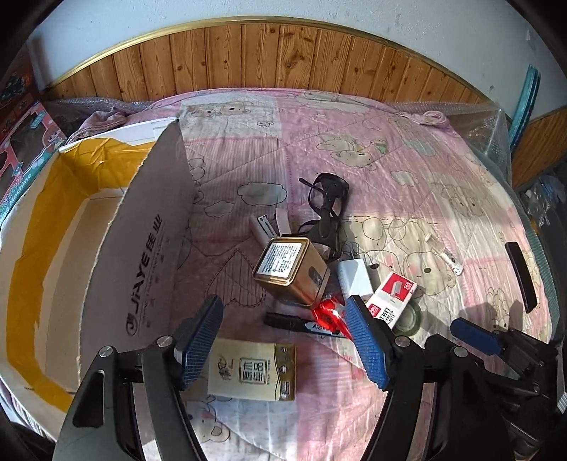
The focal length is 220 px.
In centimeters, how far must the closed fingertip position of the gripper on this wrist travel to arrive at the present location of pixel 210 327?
5.1

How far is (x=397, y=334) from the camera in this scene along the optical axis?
202 millimetres

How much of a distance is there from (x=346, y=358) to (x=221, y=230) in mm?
202

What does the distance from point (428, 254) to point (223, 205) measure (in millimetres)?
297

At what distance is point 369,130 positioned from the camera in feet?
1.433

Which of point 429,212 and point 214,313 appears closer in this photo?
point 214,313

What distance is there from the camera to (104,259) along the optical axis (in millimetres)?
99

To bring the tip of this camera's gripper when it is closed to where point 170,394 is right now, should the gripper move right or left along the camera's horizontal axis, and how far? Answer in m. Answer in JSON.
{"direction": "left", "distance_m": 0.034}

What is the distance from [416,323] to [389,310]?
60mm

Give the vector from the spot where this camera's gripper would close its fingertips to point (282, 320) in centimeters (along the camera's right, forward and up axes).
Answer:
(-0.1, 6.8, -4.2)

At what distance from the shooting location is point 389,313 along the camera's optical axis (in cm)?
19.2

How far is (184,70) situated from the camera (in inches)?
15.60

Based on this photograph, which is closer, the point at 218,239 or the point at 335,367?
the point at 335,367

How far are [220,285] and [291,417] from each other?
15.6 cm

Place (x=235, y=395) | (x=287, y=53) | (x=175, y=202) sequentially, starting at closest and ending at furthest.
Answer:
(x=235, y=395) < (x=175, y=202) < (x=287, y=53)

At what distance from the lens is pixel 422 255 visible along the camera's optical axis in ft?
0.864

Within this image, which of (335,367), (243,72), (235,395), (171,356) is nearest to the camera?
(171,356)

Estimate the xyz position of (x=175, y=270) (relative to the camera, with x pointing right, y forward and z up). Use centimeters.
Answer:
(-12.0, 22.0, -3.3)

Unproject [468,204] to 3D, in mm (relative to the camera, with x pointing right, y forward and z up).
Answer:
(405, 344, 80)

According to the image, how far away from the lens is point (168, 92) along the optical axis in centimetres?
44.1

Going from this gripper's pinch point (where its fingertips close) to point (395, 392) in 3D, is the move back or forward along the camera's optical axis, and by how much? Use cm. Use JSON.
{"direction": "back", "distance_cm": 8.1}

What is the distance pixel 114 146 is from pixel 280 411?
0.352m

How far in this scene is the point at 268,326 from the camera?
0.203m

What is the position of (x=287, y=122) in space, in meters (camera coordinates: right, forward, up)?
(0.009, 0.409, 0.248)

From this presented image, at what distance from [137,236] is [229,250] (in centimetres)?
11.7

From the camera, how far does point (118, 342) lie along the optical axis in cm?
10.2
